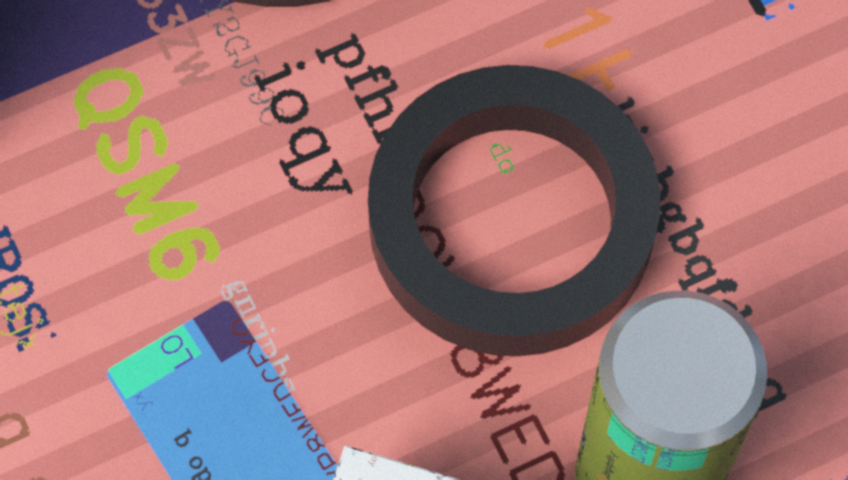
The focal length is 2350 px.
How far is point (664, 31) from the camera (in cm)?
93.1
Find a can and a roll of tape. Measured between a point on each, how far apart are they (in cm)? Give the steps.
Can: pixel (672, 391), depth ~ 73.6 cm
Roll of tape: pixel (548, 116), depth ~ 89.7 cm
Offset across the image ~ 9.9 cm
Depth offset = 89.7 - 73.6 = 16.1 cm
Straight-line distance = sqrt(offset across the image**2 + depth offset**2) = sqrt(9.9**2 + 16.1**2) = 18.9 cm
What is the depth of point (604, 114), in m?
0.891
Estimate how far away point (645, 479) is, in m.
0.772
